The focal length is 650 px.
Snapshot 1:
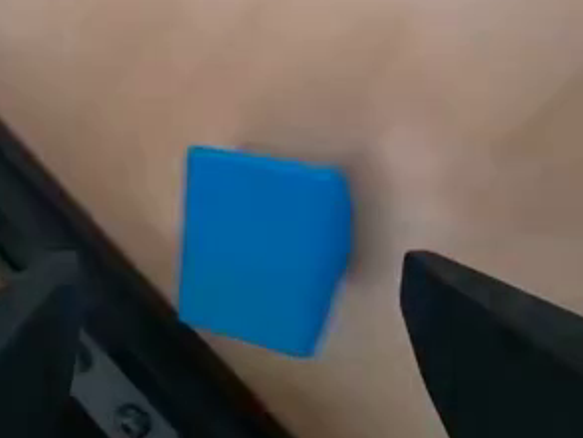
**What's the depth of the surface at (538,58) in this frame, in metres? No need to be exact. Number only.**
0.12

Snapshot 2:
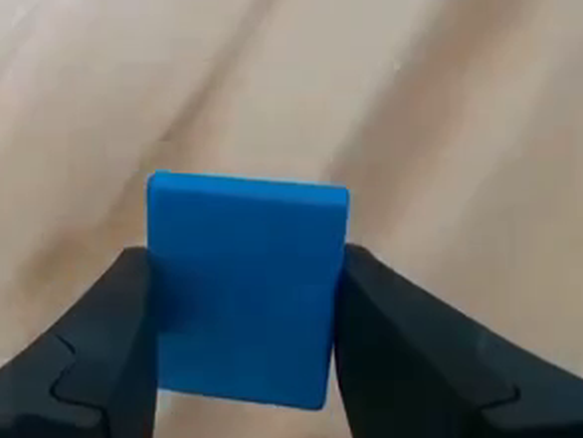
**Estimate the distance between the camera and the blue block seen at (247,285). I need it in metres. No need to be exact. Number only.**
0.10

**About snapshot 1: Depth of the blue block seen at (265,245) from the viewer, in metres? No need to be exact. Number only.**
0.13

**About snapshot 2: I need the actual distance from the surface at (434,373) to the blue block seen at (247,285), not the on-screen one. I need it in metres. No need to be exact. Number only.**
0.04

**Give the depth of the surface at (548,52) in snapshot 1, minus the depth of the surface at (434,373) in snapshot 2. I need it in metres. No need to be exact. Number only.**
0.05

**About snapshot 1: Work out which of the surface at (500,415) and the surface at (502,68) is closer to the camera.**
surface at (500,415)

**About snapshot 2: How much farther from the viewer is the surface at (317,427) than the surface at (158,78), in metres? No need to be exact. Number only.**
0.04

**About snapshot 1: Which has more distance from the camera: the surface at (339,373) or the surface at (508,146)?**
surface at (339,373)

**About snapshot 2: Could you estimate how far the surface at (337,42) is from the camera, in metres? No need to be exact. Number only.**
0.19

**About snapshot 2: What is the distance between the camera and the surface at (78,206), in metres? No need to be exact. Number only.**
0.17

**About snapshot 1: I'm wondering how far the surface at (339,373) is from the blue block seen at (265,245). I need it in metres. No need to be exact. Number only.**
0.04

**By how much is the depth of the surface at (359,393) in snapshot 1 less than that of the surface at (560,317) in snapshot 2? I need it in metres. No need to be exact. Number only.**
0.08

